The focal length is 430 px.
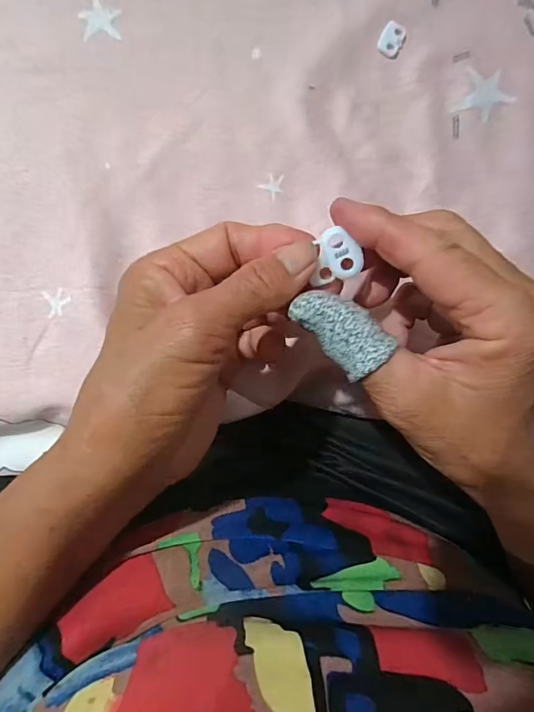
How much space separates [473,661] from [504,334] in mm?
123

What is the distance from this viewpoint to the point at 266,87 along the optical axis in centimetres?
24.1

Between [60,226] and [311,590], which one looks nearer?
[311,590]

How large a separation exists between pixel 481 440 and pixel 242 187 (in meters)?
0.176

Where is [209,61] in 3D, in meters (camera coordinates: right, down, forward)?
(-0.032, -0.164, 0.239)

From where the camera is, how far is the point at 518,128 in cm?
25.3

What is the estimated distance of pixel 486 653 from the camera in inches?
6.46

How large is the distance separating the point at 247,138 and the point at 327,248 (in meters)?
0.106

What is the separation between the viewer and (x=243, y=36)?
241 millimetres

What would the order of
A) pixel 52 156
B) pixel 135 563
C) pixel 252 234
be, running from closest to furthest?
pixel 252 234, pixel 135 563, pixel 52 156

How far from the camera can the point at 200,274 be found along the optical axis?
0.187m

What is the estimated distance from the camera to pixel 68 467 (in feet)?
0.507

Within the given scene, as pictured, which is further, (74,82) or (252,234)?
(74,82)

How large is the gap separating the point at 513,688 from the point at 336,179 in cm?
24.2

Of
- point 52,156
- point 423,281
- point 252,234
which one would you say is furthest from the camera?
point 52,156

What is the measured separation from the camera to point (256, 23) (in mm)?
241

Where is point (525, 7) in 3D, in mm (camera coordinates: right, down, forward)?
(153, -206, 254)

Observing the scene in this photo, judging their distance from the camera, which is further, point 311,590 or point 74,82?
point 74,82

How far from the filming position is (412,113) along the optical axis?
0.812 ft

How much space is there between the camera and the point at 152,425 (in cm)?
15.2

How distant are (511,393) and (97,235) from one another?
208mm

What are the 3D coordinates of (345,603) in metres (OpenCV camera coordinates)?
(0.034, 0.106, 0.185)

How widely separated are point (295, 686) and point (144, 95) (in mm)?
281
